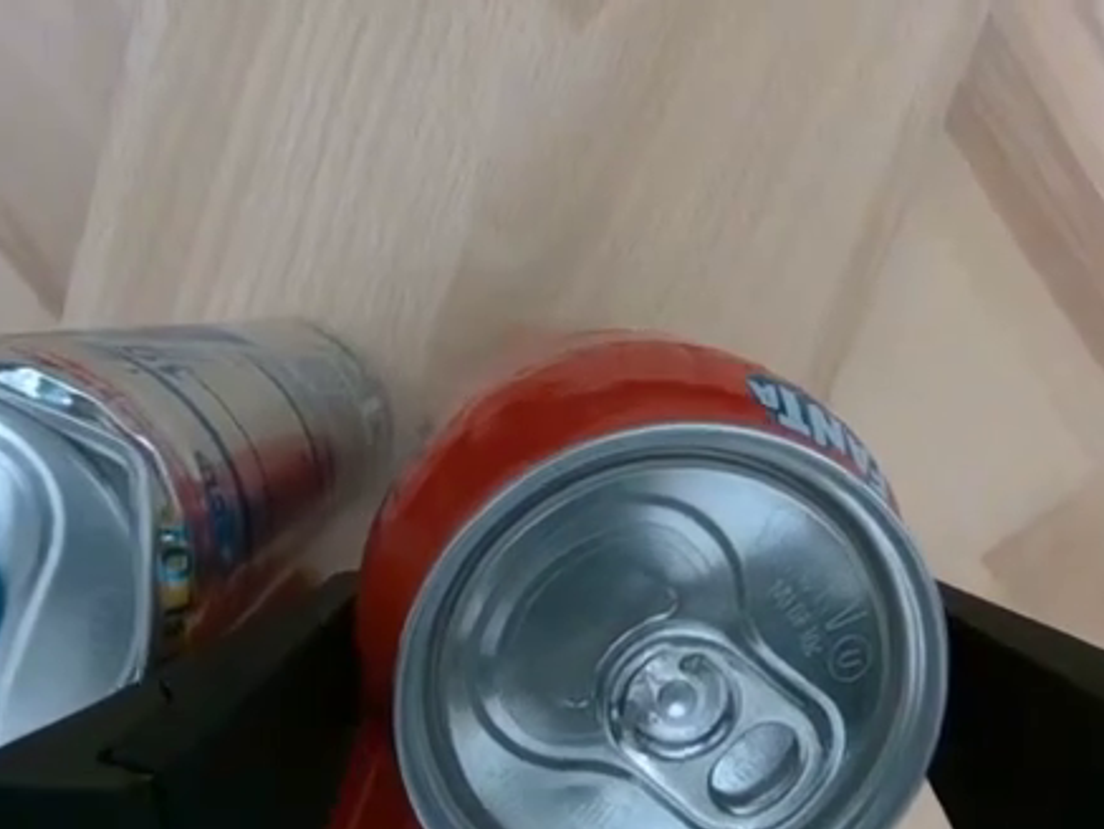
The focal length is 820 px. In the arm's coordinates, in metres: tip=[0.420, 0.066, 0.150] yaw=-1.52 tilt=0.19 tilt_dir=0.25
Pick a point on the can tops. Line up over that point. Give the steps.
Can tops: pixel (665, 668)
Going straight down, the gripper lands at: (638, 598)
Offset right in the image ≈ 0.001 m
Offset up in the image ≈ 0.001 m
Image right, in the arm's axes = (cos(yaw), sin(yaw)) = (cos(-1.52), sin(-1.52)) = (0.051, -0.999)
Image up, in the arm's axes = (-sin(yaw), cos(yaw)) = (0.999, 0.051)
Move = offset right × image right + offset up × image up = 0.001 × (0.051, -0.999) + 0.001 × (0.999, 0.051) = (0.001, -0.001) m
Target = tip + move = (0.420, 0.066) + (0.001, -0.001) = (0.421, 0.065) m
Distance to move = √(0.001² + (-0.001)²) = 0.001 m
Lined up before the move (within 0.02 m)? 0.001 < 0.02, so yes
